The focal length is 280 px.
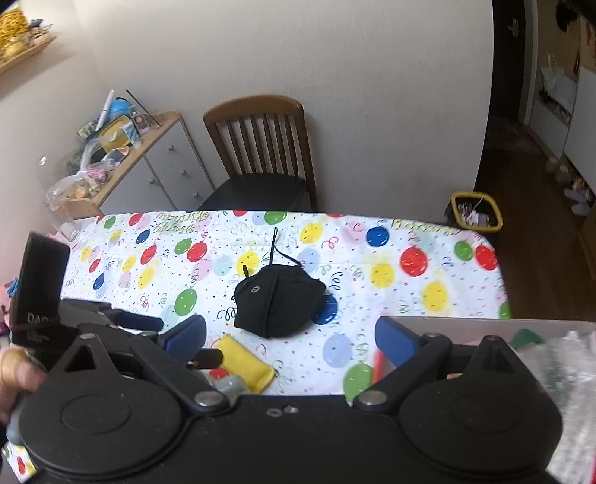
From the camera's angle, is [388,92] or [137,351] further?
[388,92]

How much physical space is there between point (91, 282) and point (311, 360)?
0.532m

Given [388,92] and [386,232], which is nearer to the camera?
[386,232]

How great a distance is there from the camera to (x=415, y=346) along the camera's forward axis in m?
0.092

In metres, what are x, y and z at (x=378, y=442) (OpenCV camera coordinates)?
(0.016, 0.036, 0.042)

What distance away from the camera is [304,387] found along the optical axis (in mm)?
312

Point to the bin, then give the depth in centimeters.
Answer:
(484,324), 21.1 centimeters

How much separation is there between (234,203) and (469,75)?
3.448ft

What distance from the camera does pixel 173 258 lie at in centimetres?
50.0

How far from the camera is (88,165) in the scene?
2.457 feet

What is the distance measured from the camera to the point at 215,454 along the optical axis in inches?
1.55

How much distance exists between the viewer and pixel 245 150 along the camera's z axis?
1.164 meters

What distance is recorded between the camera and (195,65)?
34.13 inches

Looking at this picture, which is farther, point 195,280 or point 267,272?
point 195,280

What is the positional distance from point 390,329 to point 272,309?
0.263 meters

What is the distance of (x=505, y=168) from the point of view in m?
1.530

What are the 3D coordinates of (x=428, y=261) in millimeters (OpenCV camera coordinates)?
(205, 9, 382)

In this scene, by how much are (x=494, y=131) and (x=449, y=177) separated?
1.532 m
